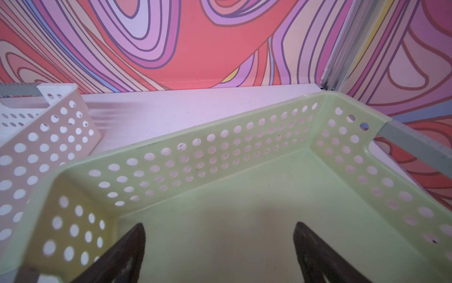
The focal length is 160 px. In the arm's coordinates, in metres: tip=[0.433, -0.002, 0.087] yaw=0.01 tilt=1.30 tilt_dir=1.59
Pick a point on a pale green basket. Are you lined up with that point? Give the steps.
Pale green basket: pixel (219, 186)
Where the gripper would land if lowered straight down: (217, 263)
Error right in the picture ≈ 0.002 m
Error up in the picture ≈ 0.075 m
Picture right, in the arm's axes = (cos(yaw), sin(yaw)) = (cos(0.01), sin(0.01)) = (1.000, 0.010)
Picture up, in the arm's axes = (-sin(yaw), cos(yaw)) = (-0.010, 1.000)
Move = error right · picture right + error up · picture up = 0.002 · (1.000, 0.010) + 0.075 · (-0.010, 1.000) = (0.001, 0.075) m
Target = tip + move = (0.433, -0.002) + (0.001, 0.075) = (0.434, 0.073) m
Length of the move = √(0.001² + 0.075²) = 0.075 m
Lined up (within 0.02 m)? 0.075 ≥ 0.02, so no
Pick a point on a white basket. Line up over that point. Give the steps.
White basket: pixel (52, 136)
Where the gripper would land if lowered straight down: (217, 263)
Error right in the picture ≈ -0.190 m
Error up in the picture ≈ 0.106 m
Picture right, in the arm's axes = (cos(yaw), sin(yaw)) = (cos(0.01), sin(0.01)) = (1.000, 0.010)
Picture up, in the arm's axes = (-sin(yaw), cos(yaw)) = (-0.010, 1.000)
Move = error right · picture right + error up · picture up = -0.190 · (1.000, 0.010) + 0.106 · (-0.010, 1.000) = (-0.191, 0.104) m
Target = tip + move = (0.433, -0.002) + (-0.191, 0.104) = (0.242, 0.102) m
Length of the move = √((-0.191)² + 0.104²) = 0.217 m
Lined up to begin with (within 0.02 m)? 0.217 ≥ 0.02, so no
